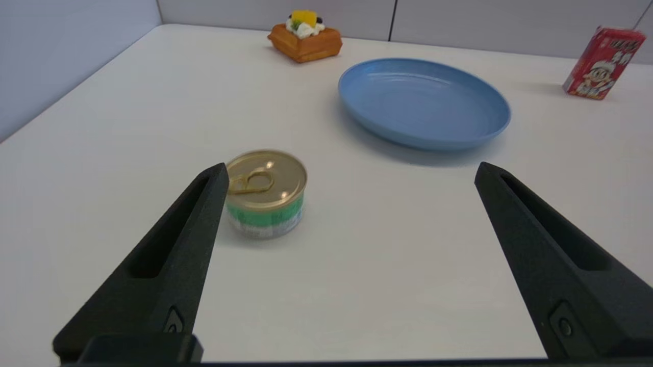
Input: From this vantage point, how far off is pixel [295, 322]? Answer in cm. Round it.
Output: 20 cm
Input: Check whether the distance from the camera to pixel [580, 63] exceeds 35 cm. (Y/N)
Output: Y
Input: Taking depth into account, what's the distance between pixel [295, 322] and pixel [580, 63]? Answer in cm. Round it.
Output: 52 cm
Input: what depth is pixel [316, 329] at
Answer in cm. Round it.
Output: 20 cm
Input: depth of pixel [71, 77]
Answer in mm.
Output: 399 mm
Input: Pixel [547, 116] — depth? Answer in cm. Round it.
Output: 42 cm
